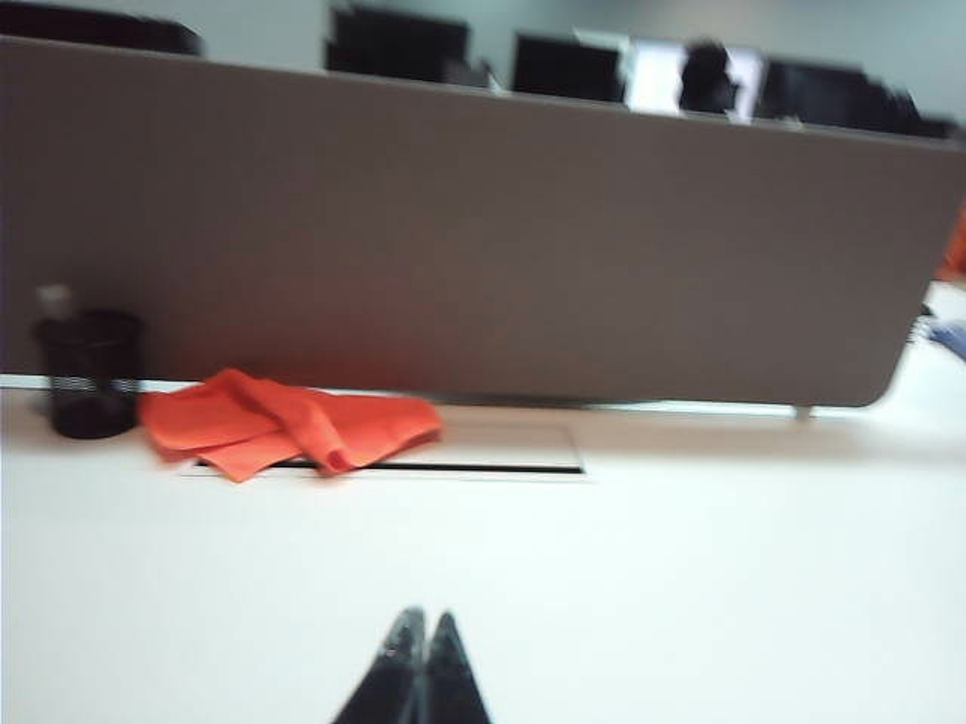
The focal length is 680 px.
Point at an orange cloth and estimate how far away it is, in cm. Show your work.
Pixel: (243, 423)
Endpoints: (139, 410), (395, 450)
Size in pixels = √((395 − 139)² + (450 − 410)²) = 259 px
Real size ≈ 26.9 cm
Depth = focal length × real size / size in pixels = 680 × 26.9 / 259 = 70.6 cm
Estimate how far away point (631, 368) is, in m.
0.82
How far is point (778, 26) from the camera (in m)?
3.72
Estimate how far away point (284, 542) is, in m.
0.56
